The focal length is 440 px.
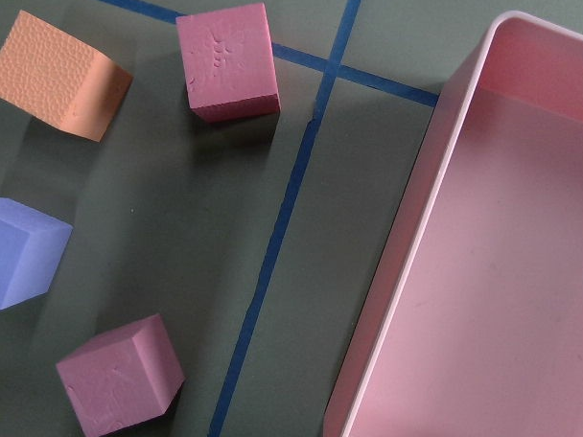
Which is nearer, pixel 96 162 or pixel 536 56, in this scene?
pixel 536 56

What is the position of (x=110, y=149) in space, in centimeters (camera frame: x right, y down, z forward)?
(-14.7, -5.6, 36.1)

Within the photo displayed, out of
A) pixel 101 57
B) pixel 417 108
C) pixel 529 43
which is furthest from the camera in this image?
pixel 417 108

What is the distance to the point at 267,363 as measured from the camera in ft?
1.21

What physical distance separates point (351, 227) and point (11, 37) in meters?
0.28

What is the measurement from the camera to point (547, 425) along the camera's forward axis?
0.36 m

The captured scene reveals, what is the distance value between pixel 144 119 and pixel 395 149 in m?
0.20

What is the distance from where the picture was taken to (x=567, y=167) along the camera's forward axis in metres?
0.35

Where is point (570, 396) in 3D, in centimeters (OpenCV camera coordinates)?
(22.8, 14.6, 36.1)

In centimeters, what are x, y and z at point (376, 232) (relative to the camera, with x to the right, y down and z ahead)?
(6.9, 1.1, 36.0)

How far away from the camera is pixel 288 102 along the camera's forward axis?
35.6 cm

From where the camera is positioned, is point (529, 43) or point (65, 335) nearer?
point (529, 43)

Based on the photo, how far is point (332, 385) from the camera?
36.7 cm

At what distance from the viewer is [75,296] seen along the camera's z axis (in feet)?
1.21

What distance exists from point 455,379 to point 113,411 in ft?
0.87

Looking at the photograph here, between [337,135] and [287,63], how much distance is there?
7.0 centimetres

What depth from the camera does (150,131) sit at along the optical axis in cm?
36.0

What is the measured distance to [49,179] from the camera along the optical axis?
0.36 metres

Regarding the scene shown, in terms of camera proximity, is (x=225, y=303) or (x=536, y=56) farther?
(x=225, y=303)

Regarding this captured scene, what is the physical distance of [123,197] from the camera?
1.191 feet

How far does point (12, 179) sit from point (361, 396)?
0.32 meters

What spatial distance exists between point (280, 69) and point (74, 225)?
211 mm

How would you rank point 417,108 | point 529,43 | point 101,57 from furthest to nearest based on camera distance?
point 417,108
point 101,57
point 529,43
